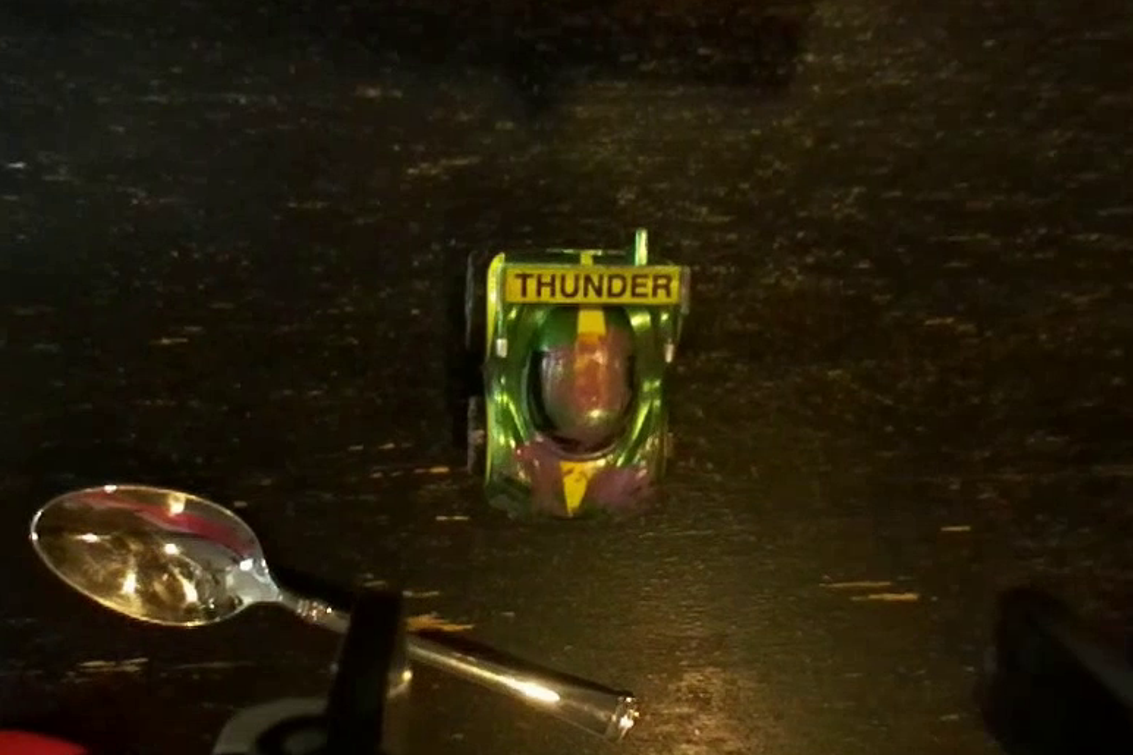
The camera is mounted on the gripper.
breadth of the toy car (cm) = 5
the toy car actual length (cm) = 8
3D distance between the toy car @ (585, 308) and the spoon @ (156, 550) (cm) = 14
